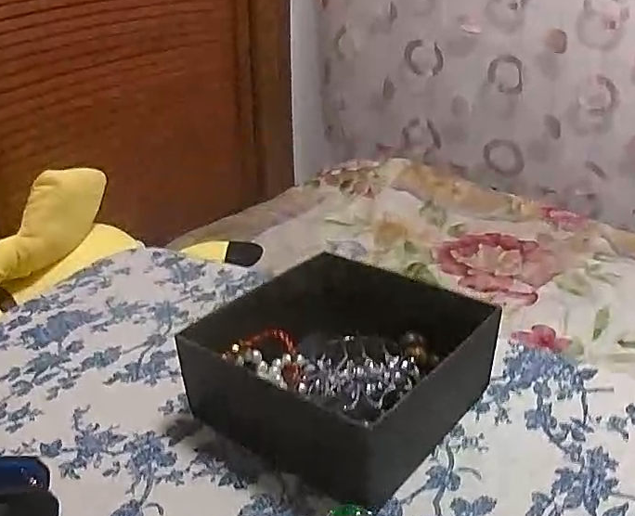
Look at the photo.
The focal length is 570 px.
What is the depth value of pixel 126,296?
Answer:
47.2 cm.
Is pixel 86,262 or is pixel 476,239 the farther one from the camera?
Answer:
Pixel 476,239.
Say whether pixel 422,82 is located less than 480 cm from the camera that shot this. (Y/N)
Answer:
Y.
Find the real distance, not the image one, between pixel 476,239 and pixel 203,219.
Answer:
64.0 cm.
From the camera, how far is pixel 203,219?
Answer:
137.5 cm.
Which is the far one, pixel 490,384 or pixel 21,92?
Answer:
Pixel 21,92.
